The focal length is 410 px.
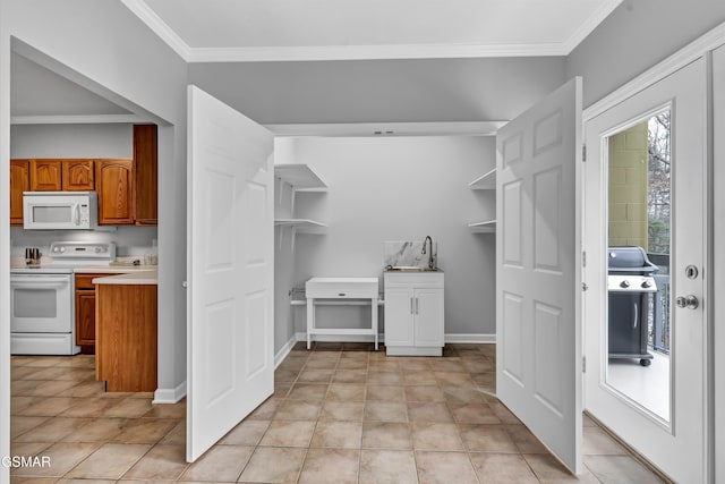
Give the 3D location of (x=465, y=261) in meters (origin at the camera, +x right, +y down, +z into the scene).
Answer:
(1.21, 0.23, 4.84)

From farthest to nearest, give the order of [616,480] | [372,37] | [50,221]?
[50,221] → [372,37] → [616,480]

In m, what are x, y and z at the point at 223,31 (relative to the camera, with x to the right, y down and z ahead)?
(-0.96, -1.45, 2.84)

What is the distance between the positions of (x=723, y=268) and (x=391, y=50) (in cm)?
242

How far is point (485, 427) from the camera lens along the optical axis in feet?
8.46

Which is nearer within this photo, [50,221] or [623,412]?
[623,412]

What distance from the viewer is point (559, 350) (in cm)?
217

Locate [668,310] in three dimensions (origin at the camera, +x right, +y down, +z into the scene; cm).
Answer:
(149, 33, 201)

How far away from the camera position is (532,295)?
96.2 inches

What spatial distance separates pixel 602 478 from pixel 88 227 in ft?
16.4

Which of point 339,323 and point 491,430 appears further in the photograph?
point 339,323

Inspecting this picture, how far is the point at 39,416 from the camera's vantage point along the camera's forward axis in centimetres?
275

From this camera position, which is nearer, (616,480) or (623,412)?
(616,480)

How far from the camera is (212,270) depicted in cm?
232

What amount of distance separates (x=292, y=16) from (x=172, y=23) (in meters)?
0.82

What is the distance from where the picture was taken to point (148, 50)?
2654 millimetres

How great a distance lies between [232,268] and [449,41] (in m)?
2.20

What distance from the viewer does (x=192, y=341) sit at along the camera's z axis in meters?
2.16

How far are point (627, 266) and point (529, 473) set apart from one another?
1.26 m

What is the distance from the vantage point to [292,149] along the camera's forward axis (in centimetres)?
483

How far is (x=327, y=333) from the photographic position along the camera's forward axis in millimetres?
4430

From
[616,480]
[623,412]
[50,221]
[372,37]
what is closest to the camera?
[616,480]

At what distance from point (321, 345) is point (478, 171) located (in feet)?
8.89
